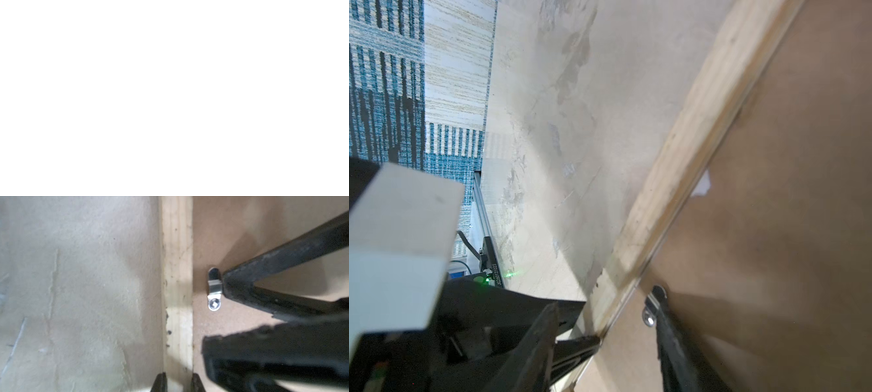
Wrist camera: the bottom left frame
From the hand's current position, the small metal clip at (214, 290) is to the right.
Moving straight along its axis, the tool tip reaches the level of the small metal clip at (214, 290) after 0.024 metres.
